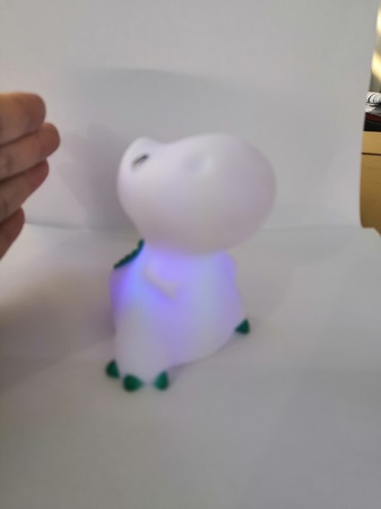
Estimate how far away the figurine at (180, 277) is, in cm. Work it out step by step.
Edge pixels: (183, 138), (166, 387)
Real span ≈ 15.1 cm
Span in pixels = sqrt((183 - 166)^2 + (387 - 138)^2) = 250 px
Focal length ≈ 400 px
Depth = focal length * real span / span in pixels = 400 * 15.1 / 250 = 24.2 cm
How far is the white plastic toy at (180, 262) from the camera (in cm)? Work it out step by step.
Edge pixels: (180, 139), (164, 389)
Real span ≈ 15.1 cm
Span in pixels = sqrt((180 - 164)^2 + (389 - 139)^2) = 251 px
Depth = focal length * real span / span in pixels = 400 * 15.1 / 251 = 24.1 cm
